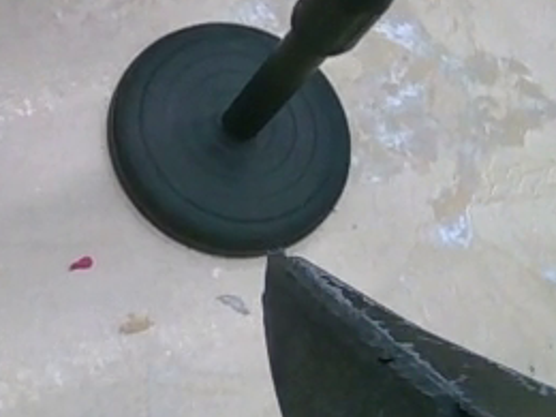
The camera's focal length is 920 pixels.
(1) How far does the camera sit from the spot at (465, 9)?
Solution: 19.6 inches.
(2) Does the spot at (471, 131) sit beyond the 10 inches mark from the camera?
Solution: Yes.
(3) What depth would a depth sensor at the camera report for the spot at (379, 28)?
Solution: 18.7 inches.
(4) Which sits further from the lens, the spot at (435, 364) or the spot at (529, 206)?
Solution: The spot at (529, 206).
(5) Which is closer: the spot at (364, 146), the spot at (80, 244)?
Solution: The spot at (80, 244).
